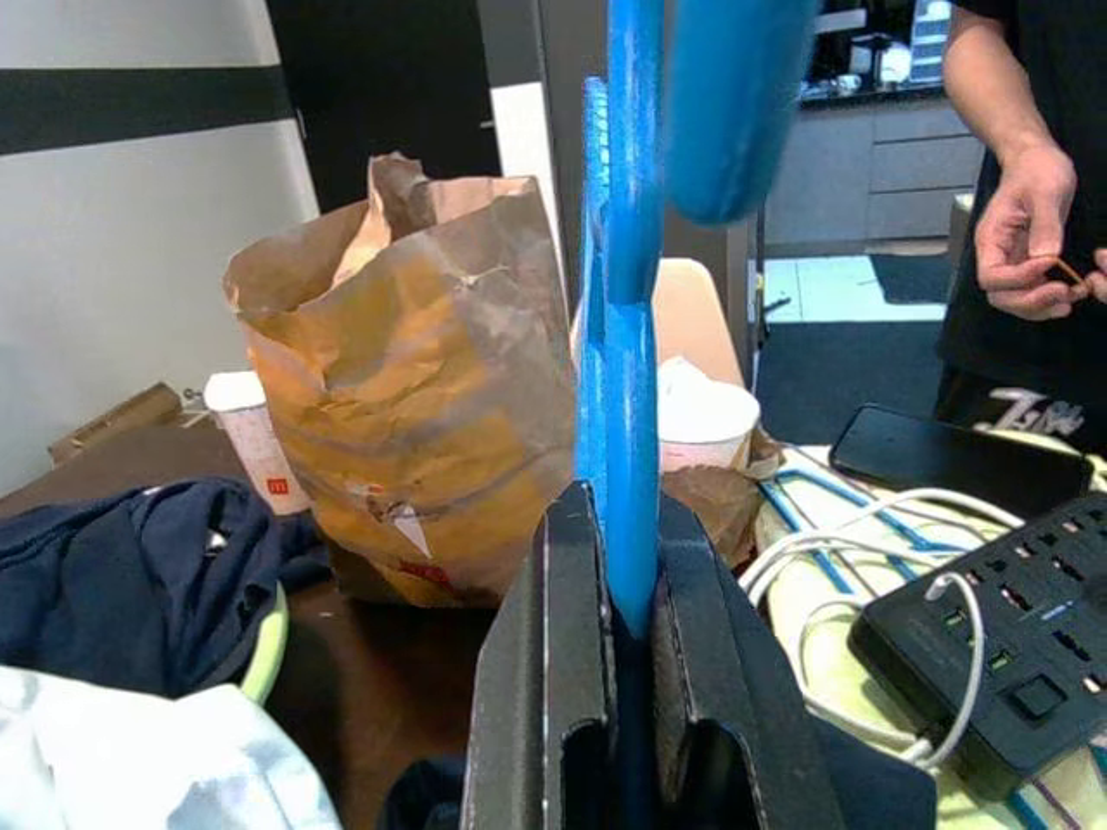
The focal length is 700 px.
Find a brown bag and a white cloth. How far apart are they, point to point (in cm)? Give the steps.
Brown bag: pixel (405, 324), depth ≈ 35.8 cm
White cloth: pixel (94, 756), depth ≈ 25.7 cm
Difference in the image plane ≈ 19.5 cm
Depth difference = 35.8 - 25.7 = 10.1 cm
Straight-line distance = √(difference in the image plane² + depth difference²) = √(19.5² + 10.1²) = 22.0 cm
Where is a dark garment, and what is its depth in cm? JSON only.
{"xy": [140, 588], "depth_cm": 37.8}
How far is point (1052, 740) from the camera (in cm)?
28.2
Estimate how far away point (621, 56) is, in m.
0.079
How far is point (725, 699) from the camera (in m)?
0.065
